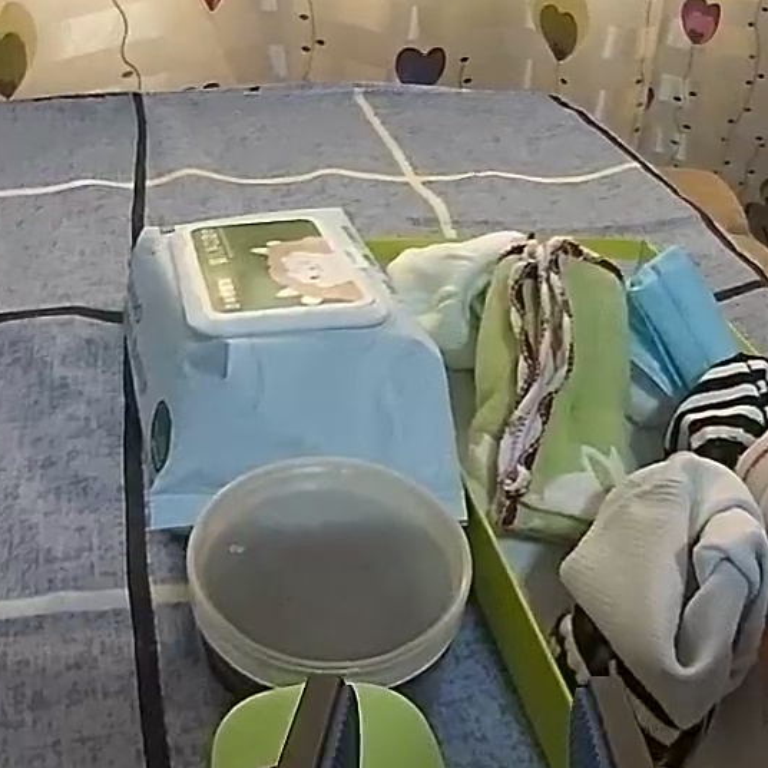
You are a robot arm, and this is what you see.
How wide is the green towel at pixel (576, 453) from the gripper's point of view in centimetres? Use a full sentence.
Measured across, the green towel at pixel (576, 453) comes to 5.4 centimeters.
